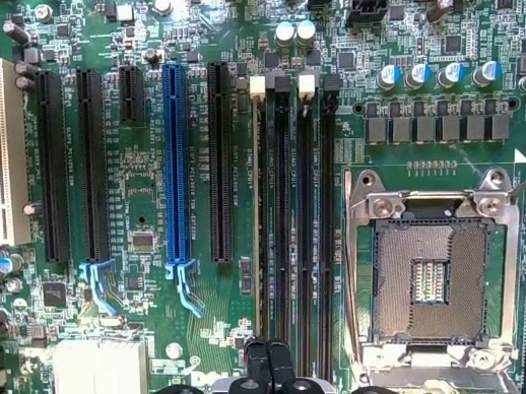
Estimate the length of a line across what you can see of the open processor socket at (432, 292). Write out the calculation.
True size ≈ 8.1 cm
Edge pixels: (431, 191), (434, 368)
Size in the image = √((434 − 431)² + (368 − 191)²) = 177 px
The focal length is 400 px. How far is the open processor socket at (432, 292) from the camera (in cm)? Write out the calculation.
Distance from the camera = focal length × true size / size in the image = 400 × 8.1 / 177 = 18.3 cm
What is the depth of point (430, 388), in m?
0.182
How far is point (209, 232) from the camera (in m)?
0.191
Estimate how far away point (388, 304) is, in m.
0.185
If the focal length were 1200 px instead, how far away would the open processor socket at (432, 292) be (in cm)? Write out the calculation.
Distance from the camera = focal length × true size / size in the image = 1200 × 8.1 / 177 = 54.9 cm
